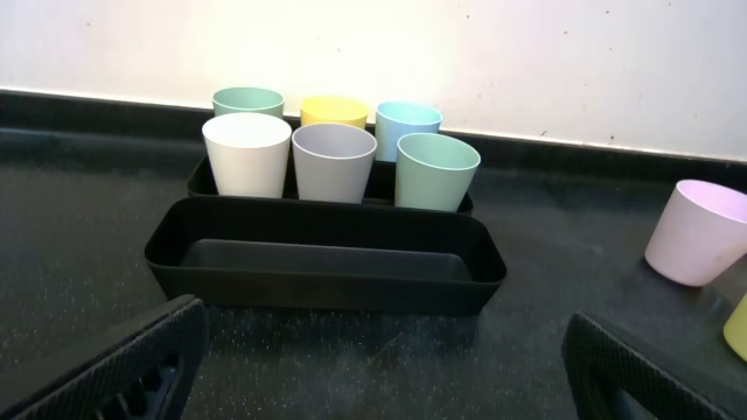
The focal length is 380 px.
> Looking through the back of a transparency of this image, is the pink cup at (698, 239) on the right or left of the green cup at (426, 168)?
left
> If the screen darkens row by row starting at the bottom, which of the green cup at (426, 168) or the pink cup at (698, 239) goes dark first?
the pink cup
